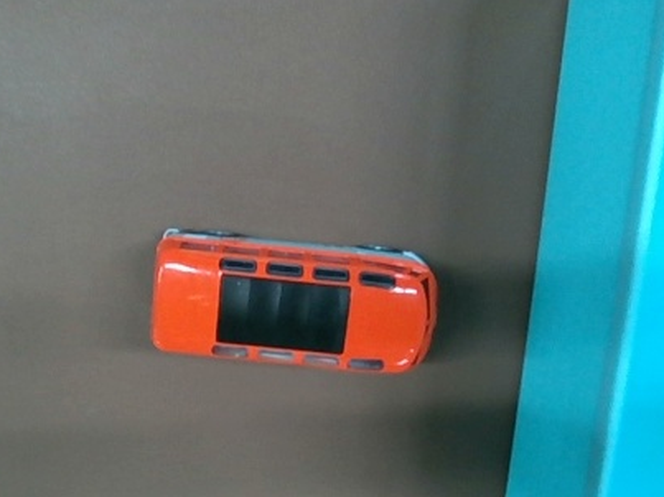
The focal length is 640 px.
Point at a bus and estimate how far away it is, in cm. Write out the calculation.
Location: (290, 301)
Edge pixels: (289, 362), (300, 242)
Size in the image = √((300 − 289)² + (362 − 242)²) = 121 px
Real size ≈ 4.9 cm
Distance = focal length × real size ÷ size in the image = 640 × 4.9 ÷ 121 = 25.9 cm
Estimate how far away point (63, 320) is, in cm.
30.8
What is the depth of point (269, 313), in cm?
25.0
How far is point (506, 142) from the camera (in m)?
0.290
